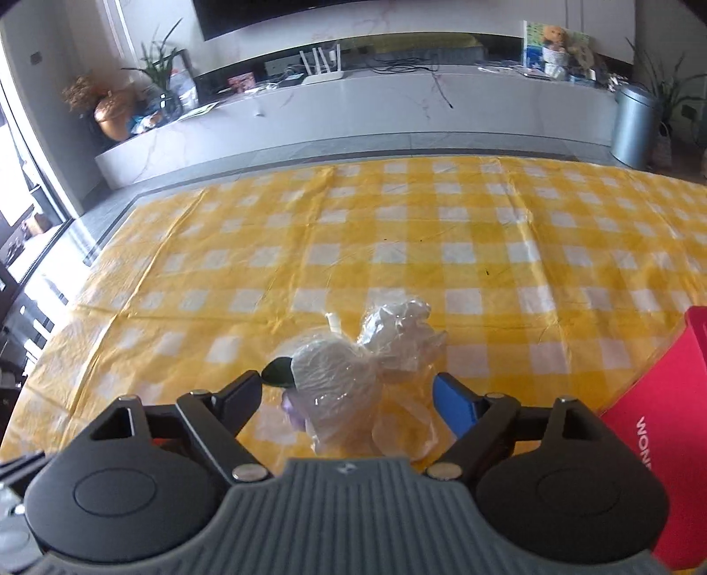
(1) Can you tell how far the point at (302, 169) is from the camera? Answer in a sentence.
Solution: Seen from the camera, the point at (302, 169) lies at a depth of 449 mm.
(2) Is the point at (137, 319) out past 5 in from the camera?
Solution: yes
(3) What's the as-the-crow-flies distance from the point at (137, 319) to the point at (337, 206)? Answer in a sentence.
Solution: The vector from the point at (137, 319) to the point at (337, 206) has a length of 259 mm.
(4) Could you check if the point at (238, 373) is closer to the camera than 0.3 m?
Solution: yes
